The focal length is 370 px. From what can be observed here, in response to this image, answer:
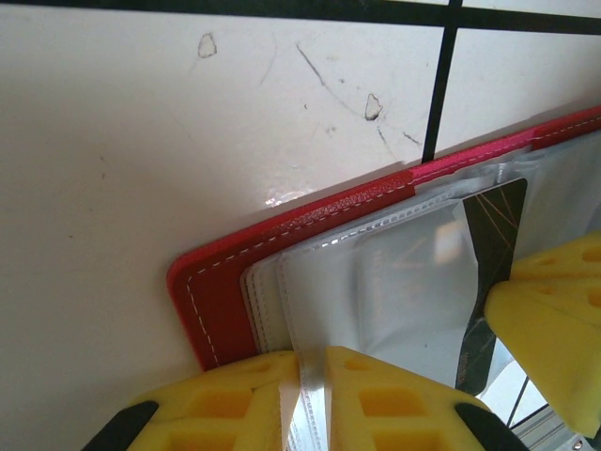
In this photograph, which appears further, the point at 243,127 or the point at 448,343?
the point at 448,343

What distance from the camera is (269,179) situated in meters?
0.072

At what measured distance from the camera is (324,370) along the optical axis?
3.42 inches

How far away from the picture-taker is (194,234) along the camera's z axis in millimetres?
69

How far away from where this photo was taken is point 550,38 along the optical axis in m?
0.092

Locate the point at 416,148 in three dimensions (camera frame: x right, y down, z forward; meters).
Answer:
(0.027, -0.018, 0.086)

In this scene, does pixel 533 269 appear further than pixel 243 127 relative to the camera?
Yes

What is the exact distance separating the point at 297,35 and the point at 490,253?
83mm

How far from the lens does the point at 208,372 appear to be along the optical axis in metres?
0.076

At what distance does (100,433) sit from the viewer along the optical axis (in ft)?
0.181

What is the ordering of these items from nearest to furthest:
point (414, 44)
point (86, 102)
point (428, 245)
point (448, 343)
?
1. point (86, 102)
2. point (414, 44)
3. point (428, 245)
4. point (448, 343)

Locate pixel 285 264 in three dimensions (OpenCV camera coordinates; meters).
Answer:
(-0.003, 0.008, 0.077)

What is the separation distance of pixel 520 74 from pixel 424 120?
0.105ft

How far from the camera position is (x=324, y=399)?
0.099m

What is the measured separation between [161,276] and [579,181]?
0.131 metres

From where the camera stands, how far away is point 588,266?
0.102m

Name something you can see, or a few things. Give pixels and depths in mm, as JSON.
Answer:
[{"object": "holder", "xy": [221, 301], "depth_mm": 75}, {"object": "dark credit card", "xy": [487, 263], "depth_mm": 110}]
